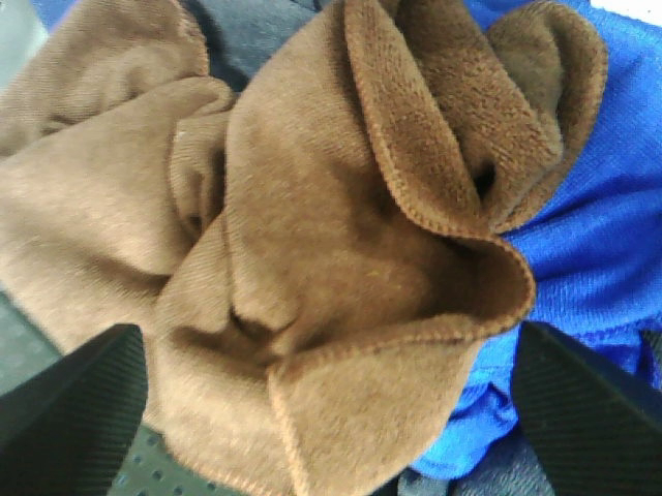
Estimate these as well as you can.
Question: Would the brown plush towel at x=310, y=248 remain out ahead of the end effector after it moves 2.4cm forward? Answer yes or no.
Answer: Yes

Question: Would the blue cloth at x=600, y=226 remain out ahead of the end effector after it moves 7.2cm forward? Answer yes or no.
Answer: No

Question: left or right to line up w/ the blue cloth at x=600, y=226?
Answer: right

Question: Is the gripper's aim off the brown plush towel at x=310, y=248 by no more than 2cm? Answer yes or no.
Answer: Yes

